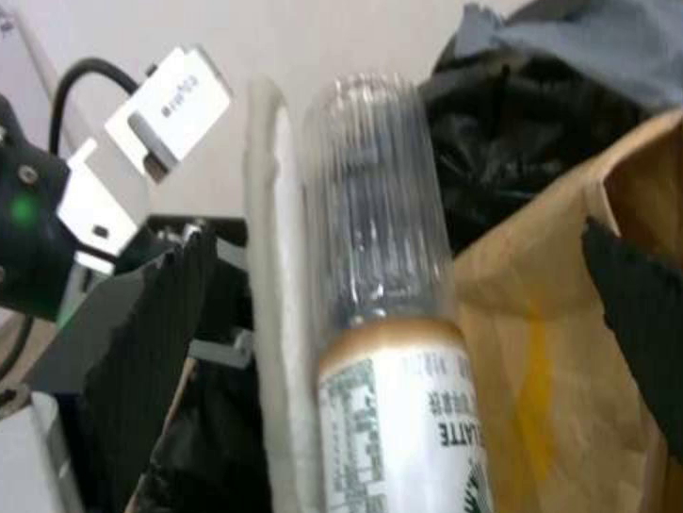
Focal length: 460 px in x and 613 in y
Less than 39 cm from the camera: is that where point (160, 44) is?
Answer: no
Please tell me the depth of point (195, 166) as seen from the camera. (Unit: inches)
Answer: 35.9
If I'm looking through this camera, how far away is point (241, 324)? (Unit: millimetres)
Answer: 204
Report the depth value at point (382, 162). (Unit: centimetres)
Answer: 14.6
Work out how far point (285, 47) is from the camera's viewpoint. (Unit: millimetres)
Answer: 734
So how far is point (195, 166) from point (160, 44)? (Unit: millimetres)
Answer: 176
